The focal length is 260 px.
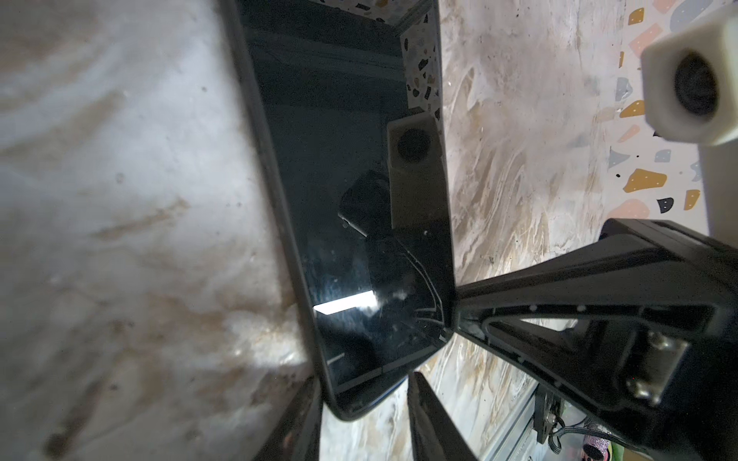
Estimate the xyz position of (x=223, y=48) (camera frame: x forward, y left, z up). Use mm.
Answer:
(68, 37, 47)

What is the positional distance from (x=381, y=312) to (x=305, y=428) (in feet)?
0.158

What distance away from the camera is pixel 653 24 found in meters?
0.445

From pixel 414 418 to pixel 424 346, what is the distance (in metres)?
0.048

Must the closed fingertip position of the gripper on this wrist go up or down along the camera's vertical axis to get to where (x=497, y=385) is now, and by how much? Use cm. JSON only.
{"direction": "down", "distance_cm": 6.2}

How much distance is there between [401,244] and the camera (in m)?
0.111

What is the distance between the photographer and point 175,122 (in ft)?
0.206

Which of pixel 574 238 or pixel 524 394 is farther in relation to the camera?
pixel 574 238

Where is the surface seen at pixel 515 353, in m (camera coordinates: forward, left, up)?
(0.117, -0.069, -0.047)

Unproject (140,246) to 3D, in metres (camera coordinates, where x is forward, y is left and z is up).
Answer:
(0.061, 0.052, -0.001)

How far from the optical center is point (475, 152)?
0.156 metres

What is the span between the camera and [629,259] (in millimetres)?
103

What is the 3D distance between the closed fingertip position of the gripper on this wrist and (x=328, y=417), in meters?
0.021

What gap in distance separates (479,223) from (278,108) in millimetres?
137

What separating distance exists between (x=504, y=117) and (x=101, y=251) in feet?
0.693

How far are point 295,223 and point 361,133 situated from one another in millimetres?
39

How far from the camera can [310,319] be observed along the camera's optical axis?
91 mm

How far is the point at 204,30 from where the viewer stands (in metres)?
0.065

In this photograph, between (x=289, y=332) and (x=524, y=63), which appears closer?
(x=289, y=332)

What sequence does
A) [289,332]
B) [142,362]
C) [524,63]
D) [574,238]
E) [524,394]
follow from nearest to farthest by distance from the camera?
[142,362], [289,332], [524,63], [524,394], [574,238]

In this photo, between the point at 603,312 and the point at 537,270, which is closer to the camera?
the point at 603,312

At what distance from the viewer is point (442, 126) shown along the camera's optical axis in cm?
11.8

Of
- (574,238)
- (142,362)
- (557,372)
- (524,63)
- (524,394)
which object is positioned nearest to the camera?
(142,362)

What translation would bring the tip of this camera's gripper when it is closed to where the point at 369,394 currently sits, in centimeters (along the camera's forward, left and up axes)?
(1.3, -0.3, -0.8)

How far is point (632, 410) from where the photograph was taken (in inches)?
3.84

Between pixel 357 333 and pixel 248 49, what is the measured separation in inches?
3.63

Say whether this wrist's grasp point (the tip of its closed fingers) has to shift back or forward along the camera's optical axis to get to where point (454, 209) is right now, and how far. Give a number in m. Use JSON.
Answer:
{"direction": "forward", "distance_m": 0.053}
